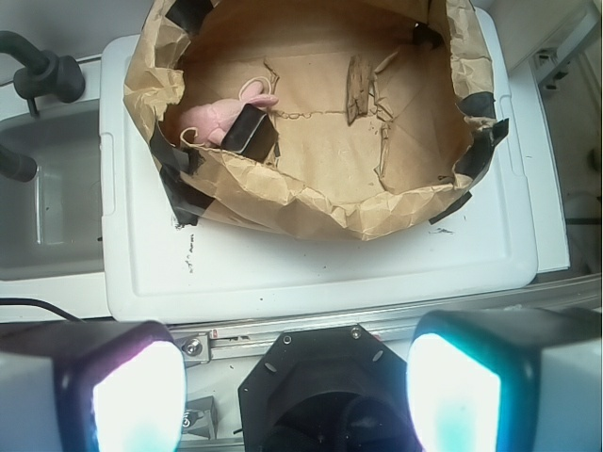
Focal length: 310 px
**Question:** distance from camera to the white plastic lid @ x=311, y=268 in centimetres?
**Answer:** 28.7

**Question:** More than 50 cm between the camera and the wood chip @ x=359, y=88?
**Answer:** No

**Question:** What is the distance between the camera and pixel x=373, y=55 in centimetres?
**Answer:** 30.1

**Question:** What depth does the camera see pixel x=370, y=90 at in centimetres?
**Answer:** 30.2

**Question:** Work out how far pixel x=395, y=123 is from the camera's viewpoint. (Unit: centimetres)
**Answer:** 29.7

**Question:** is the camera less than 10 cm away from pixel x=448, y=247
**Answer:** No

